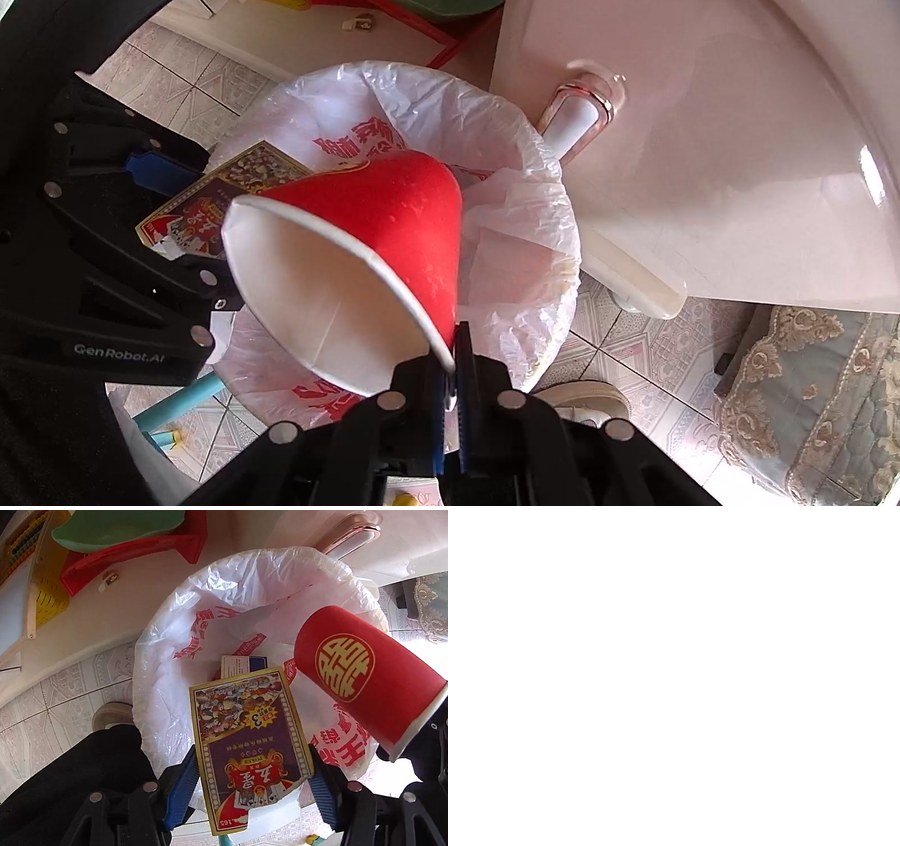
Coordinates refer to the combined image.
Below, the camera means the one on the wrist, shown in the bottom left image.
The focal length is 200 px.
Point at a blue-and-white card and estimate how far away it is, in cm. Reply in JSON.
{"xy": [245, 665], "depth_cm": 35.0}
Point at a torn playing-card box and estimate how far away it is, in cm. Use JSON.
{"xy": [251, 738], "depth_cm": 10.3}
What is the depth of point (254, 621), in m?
0.27
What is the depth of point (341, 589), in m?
0.15
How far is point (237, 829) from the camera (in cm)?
8.3
